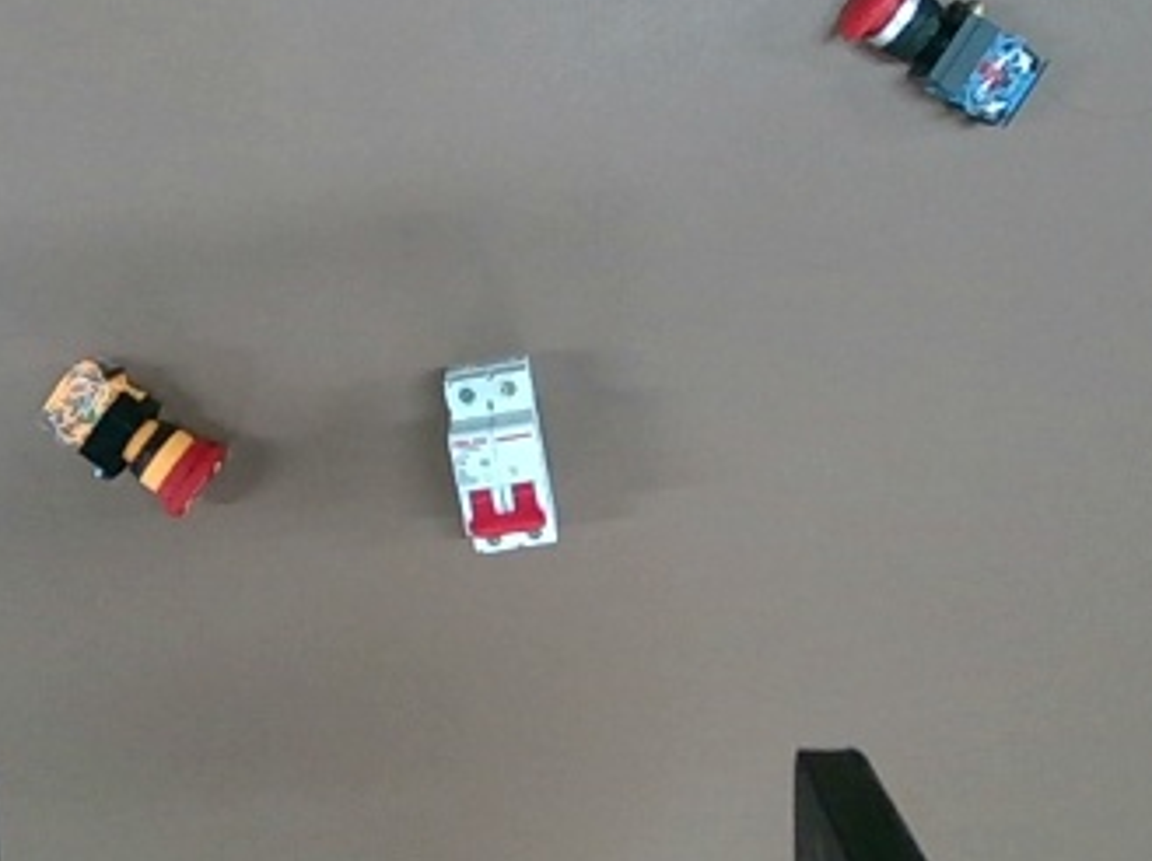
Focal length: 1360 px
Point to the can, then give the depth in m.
Not in frame
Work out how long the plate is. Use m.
Not visible
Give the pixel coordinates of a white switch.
(498,460)
